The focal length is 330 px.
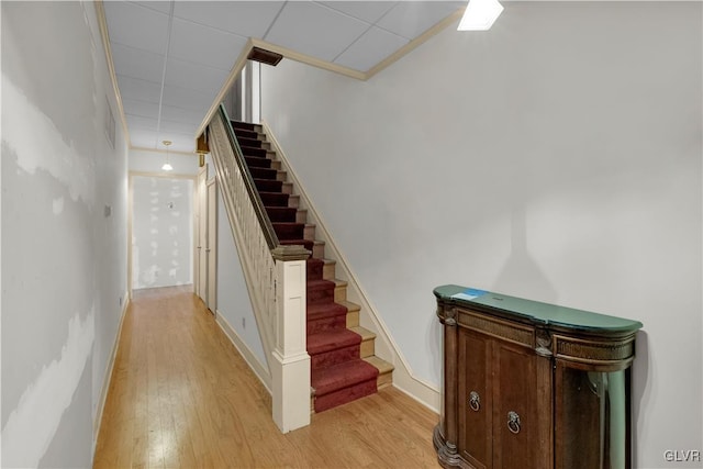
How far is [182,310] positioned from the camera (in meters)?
5.27

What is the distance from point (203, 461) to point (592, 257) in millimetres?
2362

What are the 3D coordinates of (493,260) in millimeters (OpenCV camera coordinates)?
(874, 162, 2020)

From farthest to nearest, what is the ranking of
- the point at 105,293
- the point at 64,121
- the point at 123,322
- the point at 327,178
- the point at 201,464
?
1. the point at 123,322
2. the point at 327,178
3. the point at 105,293
4. the point at 201,464
5. the point at 64,121

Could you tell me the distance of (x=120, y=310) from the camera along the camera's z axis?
4145mm

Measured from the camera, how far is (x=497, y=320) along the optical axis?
5.41 feet

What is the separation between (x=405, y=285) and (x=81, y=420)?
2088 millimetres

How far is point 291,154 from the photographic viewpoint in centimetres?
452

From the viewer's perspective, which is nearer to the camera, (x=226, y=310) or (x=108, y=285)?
(x=108, y=285)

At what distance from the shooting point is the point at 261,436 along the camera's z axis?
6.94ft

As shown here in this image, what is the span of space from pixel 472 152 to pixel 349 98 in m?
1.64

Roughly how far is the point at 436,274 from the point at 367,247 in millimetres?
835

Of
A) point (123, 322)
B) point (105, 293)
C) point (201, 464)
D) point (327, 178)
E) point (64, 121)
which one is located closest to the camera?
point (64, 121)

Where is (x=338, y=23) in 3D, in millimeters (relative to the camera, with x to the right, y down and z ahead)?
(-83, -1385, 2160)

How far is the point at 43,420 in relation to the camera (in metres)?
1.03

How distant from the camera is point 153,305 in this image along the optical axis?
5.53 meters

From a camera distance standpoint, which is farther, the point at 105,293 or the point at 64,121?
the point at 105,293

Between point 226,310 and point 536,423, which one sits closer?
point 536,423

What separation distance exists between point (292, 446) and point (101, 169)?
239 cm

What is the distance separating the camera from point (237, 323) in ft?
12.1

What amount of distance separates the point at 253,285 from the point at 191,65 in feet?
6.28

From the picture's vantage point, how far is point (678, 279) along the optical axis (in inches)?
53.0

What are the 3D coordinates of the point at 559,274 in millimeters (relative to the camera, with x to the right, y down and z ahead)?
(1083, 206, 1711)
